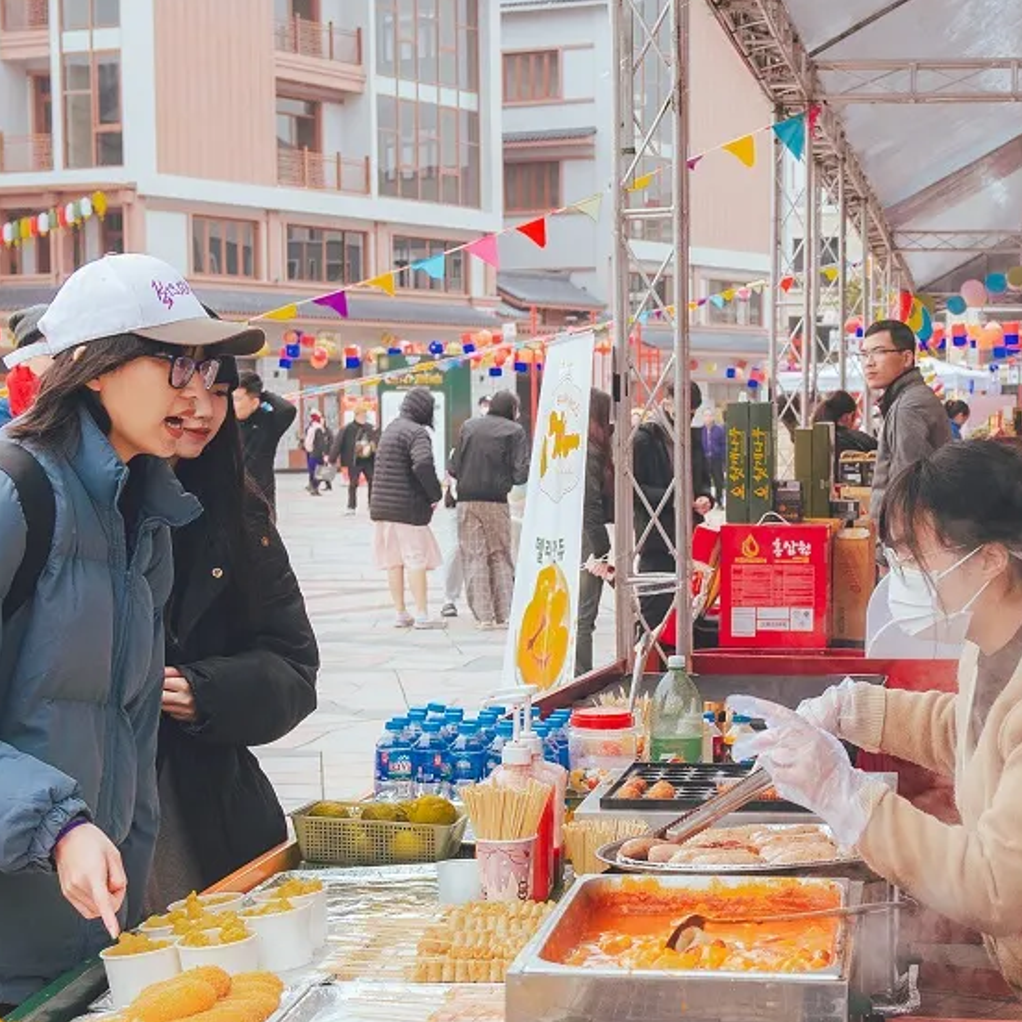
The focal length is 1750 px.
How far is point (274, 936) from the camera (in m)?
2.818
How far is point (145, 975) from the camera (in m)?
2.574
